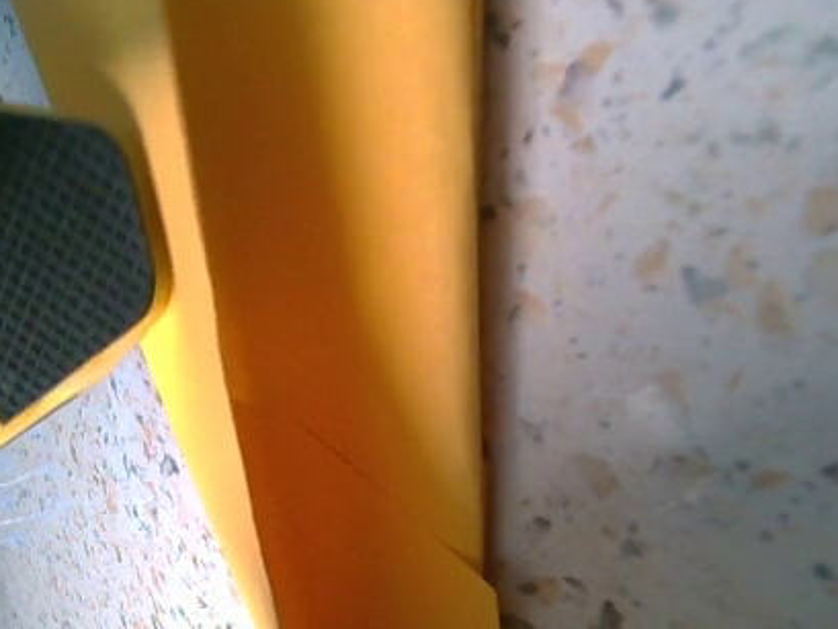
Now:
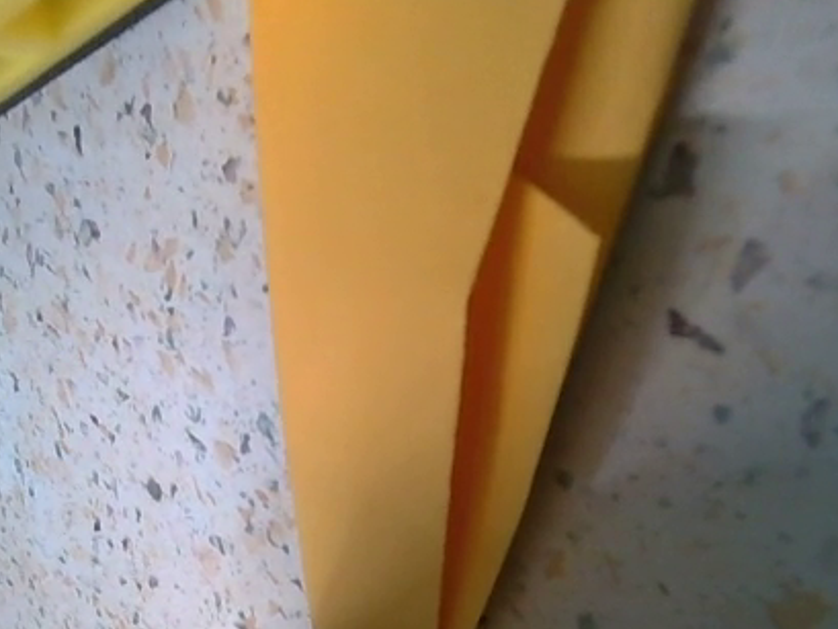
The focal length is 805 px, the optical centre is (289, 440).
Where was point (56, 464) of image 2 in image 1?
[153, 626]
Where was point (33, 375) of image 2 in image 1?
[132, 550]
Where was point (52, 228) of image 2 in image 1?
[141, 441]
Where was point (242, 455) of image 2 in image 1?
out of view
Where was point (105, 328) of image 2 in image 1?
[186, 537]
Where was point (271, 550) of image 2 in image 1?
out of view
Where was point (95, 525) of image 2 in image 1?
out of view
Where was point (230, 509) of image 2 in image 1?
out of view
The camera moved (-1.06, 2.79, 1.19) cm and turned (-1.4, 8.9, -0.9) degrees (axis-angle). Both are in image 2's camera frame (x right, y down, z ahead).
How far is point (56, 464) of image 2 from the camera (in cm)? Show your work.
Same point in image 1: (153, 626)
Lens distortion: small
Corrected for the turn = (153, 626) rotated by (1.4, -8.9, 0.9) degrees = (18, 609)
Shift in y = 609 - 464 = 145 px
Pixels from centre = 609 - 440 = 169 px
Depth = (focal length × move down - pixels from centre × move ahead) / shift = (805 × 2.79 - 169 × 1.19) / 145 = (2245.95 - 201.11) / 145 = 2044.84 / 145 = 14.1 cm
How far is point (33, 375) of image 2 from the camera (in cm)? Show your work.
Same point in image 1: (132, 550)
Lens distortion: small
Corrected for the turn = (132, 550) rotated by (1.4, -8.9, 0.9) degrees = (-4, 531)
Shift in y = 531 - 375 = 156 px
Pixels from centre = 531 - 440 = 91 px
Depth = (focal length × move down - pixels from centre × move ahead) / shift = (805 × 2.79 - 91 × 1.19) / 156 = (2245.95 - 108.29) / 156 = 2137.66 / 156 = 13.7 cm
